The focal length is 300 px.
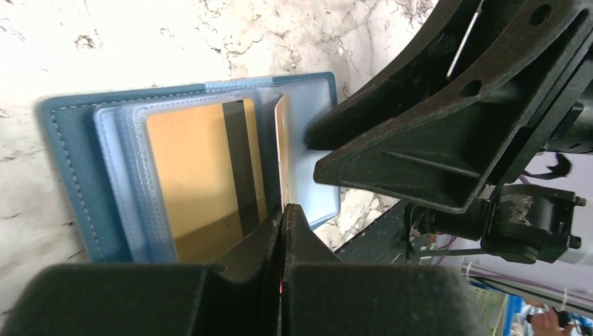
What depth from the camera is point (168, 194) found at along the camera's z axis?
0.381 ft

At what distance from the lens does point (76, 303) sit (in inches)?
1.22

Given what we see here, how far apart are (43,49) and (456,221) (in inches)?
16.60

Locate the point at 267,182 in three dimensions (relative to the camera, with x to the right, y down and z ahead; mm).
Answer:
(-15, 7, 158)

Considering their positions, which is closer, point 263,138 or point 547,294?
point 263,138

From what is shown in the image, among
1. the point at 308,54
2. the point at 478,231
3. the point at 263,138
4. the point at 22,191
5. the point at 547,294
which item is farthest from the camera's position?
the point at 547,294

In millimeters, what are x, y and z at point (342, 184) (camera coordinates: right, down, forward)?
(24, 9, 159)

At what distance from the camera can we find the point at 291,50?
17.5 centimetres

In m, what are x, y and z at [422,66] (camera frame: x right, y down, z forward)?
(0.070, -0.056, 0.168)

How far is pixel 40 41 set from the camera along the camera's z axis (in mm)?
92

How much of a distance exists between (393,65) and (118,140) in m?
0.144

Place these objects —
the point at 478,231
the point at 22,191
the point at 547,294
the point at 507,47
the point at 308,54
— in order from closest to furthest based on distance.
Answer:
the point at 22,191 < the point at 507,47 < the point at 308,54 < the point at 478,231 < the point at 547,294

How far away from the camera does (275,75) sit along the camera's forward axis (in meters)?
0.168

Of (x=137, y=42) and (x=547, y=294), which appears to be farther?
(x=547, y=294)

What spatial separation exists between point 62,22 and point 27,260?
7.6 cm

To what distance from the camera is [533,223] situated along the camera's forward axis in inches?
12.66

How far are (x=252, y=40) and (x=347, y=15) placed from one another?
9.3 centimetres

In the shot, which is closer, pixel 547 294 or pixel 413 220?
pixel 413 220

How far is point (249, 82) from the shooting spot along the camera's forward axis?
6.08 inches

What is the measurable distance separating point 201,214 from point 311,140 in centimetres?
8.5

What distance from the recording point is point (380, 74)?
17.6cm

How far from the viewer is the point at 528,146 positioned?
0.144 meters

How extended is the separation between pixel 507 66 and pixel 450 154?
0.048 m
